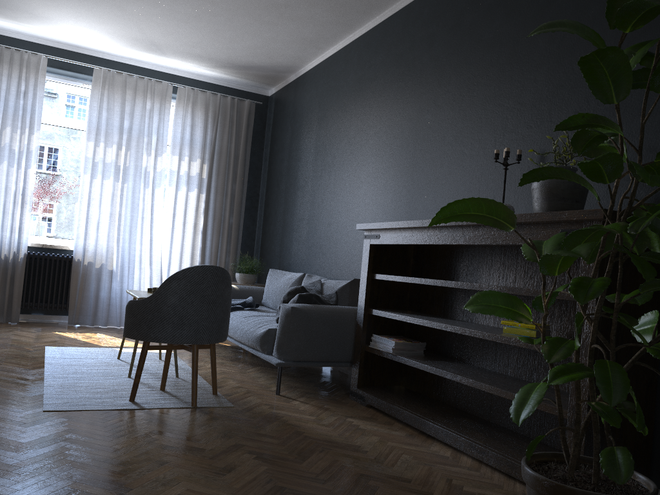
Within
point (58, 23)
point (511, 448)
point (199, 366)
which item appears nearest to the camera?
point (511, 448)

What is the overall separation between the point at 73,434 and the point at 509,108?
2.85 metres

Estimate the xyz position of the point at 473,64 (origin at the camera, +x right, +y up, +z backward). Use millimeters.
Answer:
(915, 1228, -3645)

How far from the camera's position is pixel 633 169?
5.37ft

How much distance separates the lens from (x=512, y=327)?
2791mm

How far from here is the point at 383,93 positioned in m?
4.64

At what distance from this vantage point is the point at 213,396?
11.6ft

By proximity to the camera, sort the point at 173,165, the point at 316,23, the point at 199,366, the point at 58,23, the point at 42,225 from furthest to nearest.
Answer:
the point at 173,165 > the point at 42,225 > the point at 58,23 > the point at 316,23 > the point at 199,366

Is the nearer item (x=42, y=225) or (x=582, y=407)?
(x=582, y=407)

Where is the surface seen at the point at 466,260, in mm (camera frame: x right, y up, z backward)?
(829, -21, -3459)

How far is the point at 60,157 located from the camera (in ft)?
20.9

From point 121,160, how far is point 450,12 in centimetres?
396

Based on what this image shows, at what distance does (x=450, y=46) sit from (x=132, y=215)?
397cm

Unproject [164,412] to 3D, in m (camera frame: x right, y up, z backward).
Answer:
(-0.89, -0.84, -3.07)

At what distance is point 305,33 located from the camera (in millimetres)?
5282

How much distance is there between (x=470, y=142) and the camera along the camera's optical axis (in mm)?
3601

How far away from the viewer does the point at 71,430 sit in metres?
2.63

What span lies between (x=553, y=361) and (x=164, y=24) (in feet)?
16.4

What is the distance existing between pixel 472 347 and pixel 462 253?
0.57m

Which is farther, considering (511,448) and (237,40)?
(237,40)

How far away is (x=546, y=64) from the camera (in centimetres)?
309

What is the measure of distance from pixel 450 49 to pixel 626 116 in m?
1.58

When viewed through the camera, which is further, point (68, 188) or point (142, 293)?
point (68, 188)
